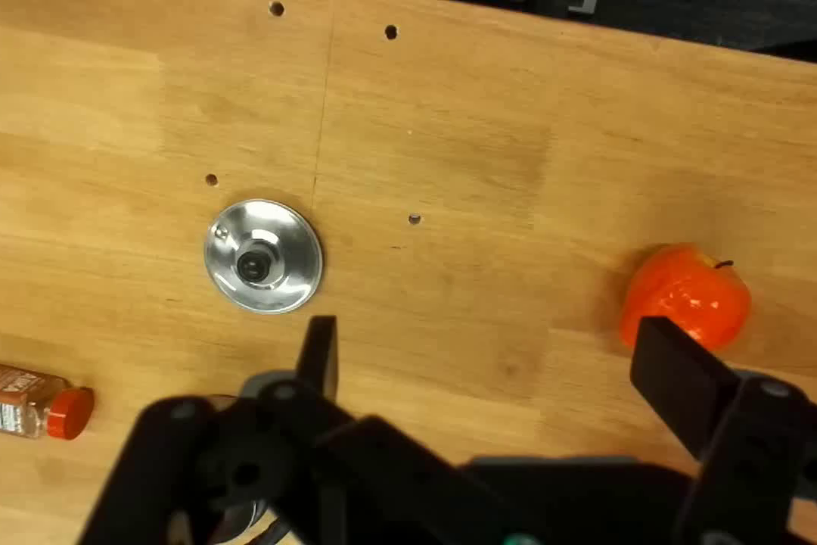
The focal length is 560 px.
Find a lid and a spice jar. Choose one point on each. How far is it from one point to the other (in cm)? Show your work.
Lid: pixel (71, 407), depth ≈ 47.9 cm
Spice jar: pixel (4, 398), depth ≈ 46.5 cm
Offset across the image ≈ 5.0 cm
Depth offset = 47.9 − 46.5 = 1.4 cm
Distance = √(offset across the image² + depth offset²) = √(5.0² + 1.4²) = 5.2 cm
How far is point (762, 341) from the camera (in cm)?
43.1
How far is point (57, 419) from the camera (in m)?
0.473
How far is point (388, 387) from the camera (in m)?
0.477
